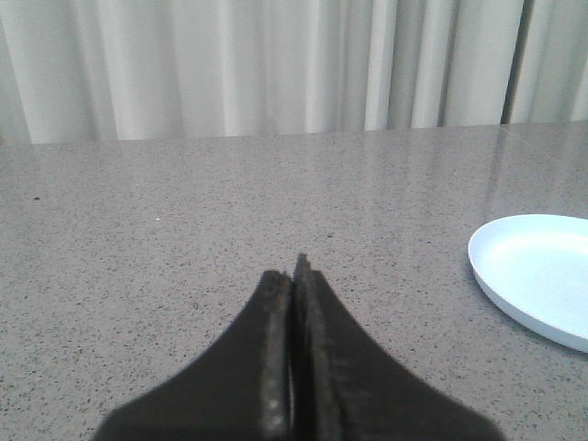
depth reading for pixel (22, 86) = 68.5 centimeters
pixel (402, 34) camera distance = 73.1 centimeters
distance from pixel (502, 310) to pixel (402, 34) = 51.6 centimeters
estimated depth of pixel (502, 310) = 35.5 centimeters
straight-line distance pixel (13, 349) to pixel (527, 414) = 34.6 centimeters
